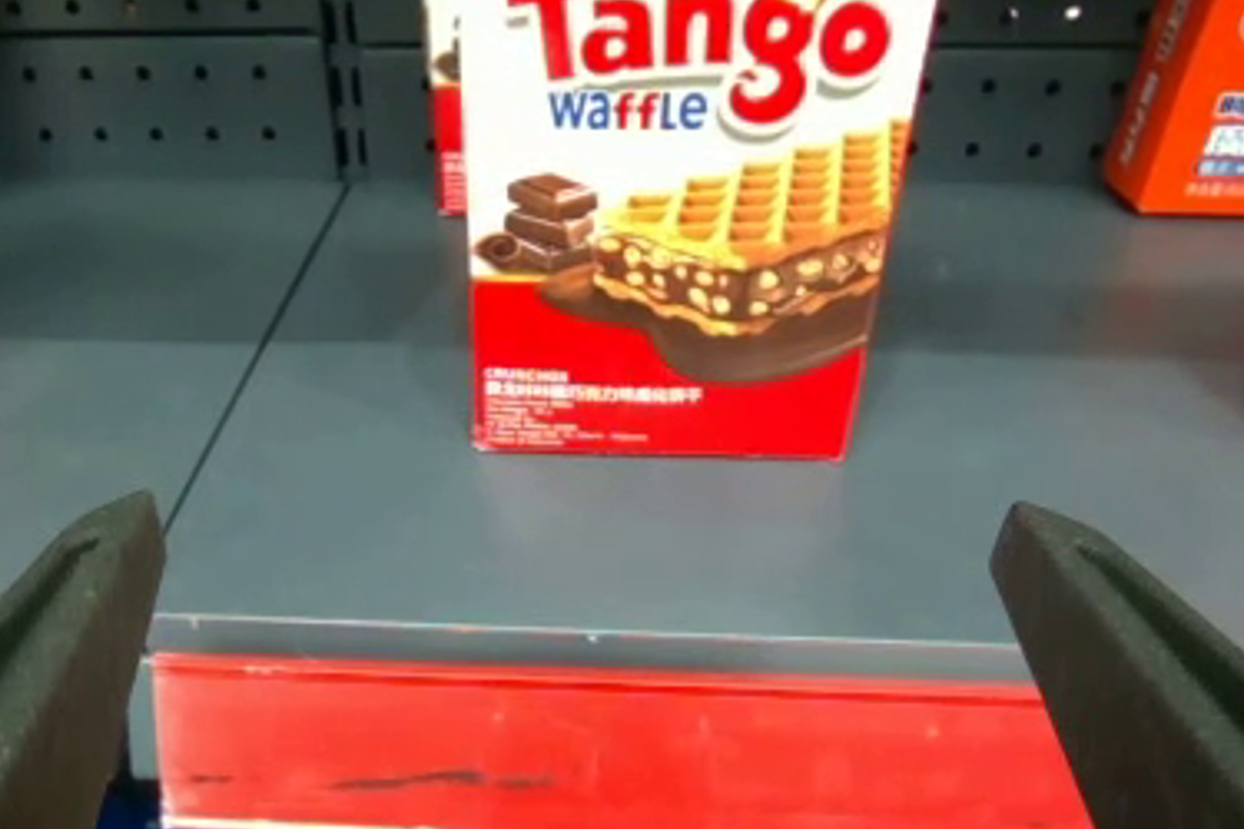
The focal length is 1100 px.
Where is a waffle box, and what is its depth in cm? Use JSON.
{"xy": [688, 97], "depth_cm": 23.3}
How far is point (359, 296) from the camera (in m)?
0.363
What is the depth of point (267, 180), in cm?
45.6
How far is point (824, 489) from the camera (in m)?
0.272
